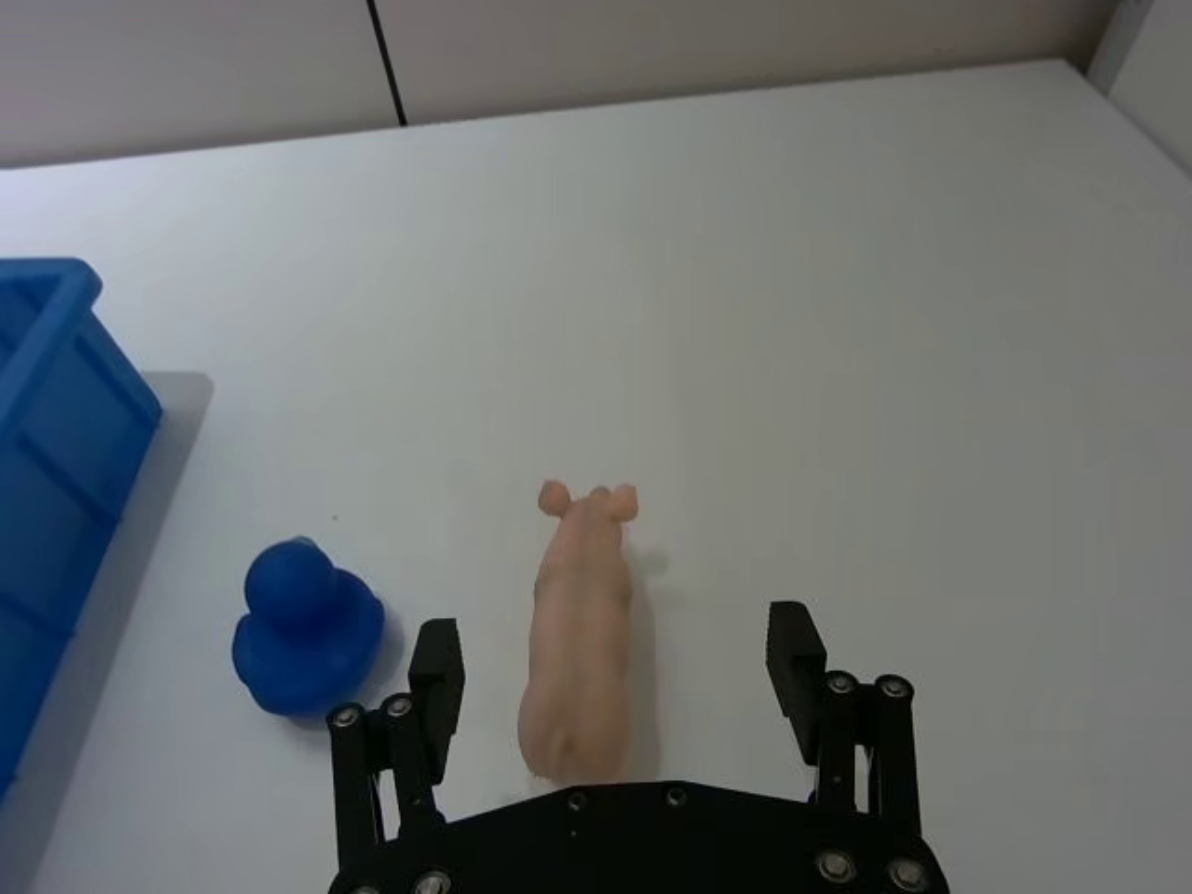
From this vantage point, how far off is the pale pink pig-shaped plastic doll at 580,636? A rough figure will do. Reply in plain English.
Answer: That's 21 centimetres.
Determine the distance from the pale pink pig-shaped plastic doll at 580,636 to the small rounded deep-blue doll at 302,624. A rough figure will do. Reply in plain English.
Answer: approx 9 centimetres
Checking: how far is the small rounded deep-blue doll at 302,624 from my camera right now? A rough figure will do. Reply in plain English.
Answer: 22 centimetres, roughly.
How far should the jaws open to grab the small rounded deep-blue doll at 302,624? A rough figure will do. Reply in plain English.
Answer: 4 centimetres or so.
